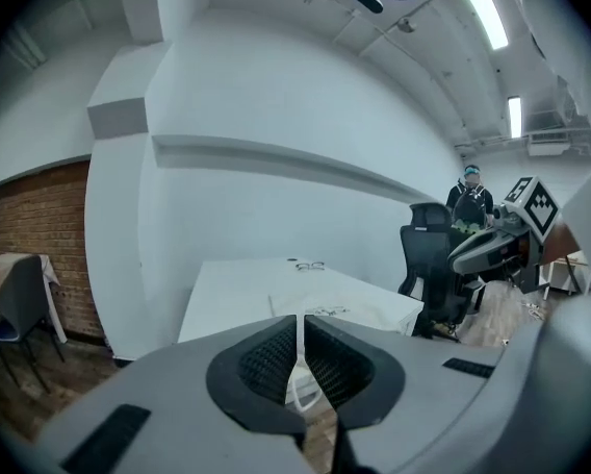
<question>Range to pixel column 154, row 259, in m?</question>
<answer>0.817</answer>
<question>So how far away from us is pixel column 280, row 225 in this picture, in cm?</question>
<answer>116.7</answer>
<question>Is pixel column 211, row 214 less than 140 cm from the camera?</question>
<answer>Yep</answer>
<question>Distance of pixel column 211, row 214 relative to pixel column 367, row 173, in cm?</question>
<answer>138.4</answer>
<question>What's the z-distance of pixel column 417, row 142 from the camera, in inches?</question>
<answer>66.3</answer>
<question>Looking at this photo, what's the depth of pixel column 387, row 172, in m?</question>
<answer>1.403</answer>
